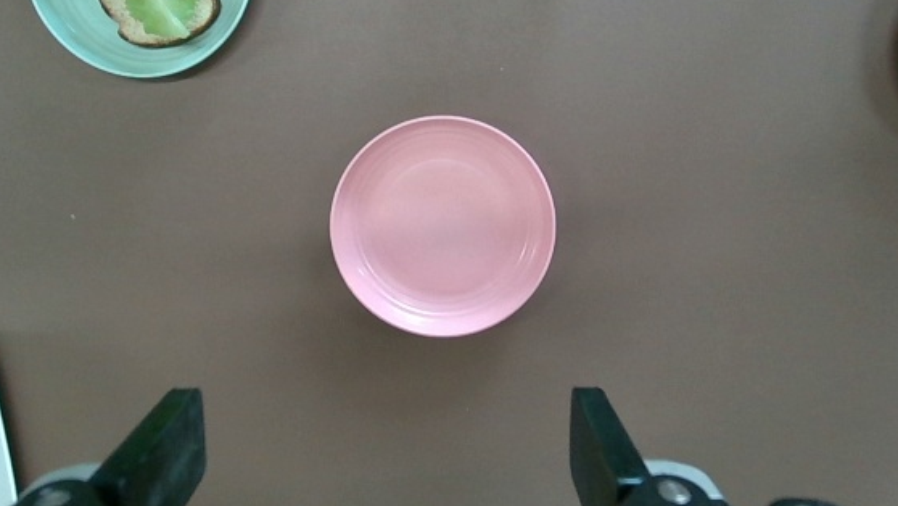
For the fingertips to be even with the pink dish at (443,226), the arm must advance 40.2 centimetres.
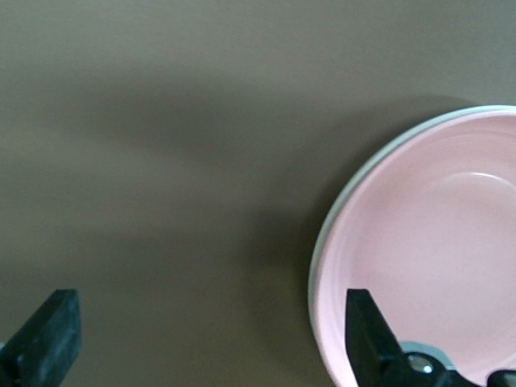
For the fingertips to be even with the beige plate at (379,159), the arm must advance 8.1 centimetres.
